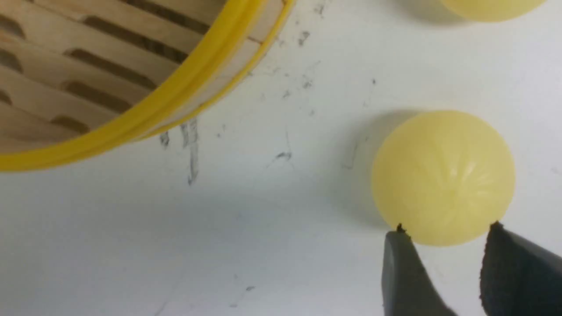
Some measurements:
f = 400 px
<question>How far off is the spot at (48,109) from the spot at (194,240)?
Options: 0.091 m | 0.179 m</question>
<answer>0.091 m</answer>
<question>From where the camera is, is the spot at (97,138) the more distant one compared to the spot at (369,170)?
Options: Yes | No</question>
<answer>No</answer>
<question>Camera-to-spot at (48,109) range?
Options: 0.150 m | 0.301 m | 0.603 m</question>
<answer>0.150 m</answer>
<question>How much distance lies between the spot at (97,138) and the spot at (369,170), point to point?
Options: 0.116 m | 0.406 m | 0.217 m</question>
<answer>0.116 m</answer>
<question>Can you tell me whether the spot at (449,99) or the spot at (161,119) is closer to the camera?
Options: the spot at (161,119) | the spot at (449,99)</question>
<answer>the spot at (161,119)</answer>
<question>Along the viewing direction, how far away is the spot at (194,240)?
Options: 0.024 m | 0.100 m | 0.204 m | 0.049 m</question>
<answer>0.204 m</answer>
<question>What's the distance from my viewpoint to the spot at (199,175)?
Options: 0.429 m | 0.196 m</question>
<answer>0.196 m</answer>
